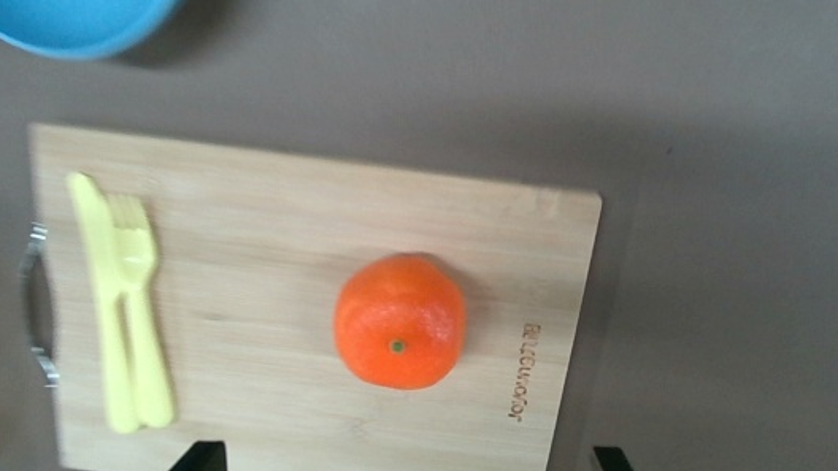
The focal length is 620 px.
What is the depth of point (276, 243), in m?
0.365
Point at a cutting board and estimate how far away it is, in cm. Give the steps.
Position in the image: (264, 232)
Edges: (53, 296), (569, 361)
Size in pixels = √((569 - 53)² + (361 - 296)²) = 520 px
True size ≈ 32.5 cm
Depth = focal length · true size / size in pixels = 620 · 32.5 / 520 = 38.8 cm
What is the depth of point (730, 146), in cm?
35.3
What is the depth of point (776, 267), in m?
0.374
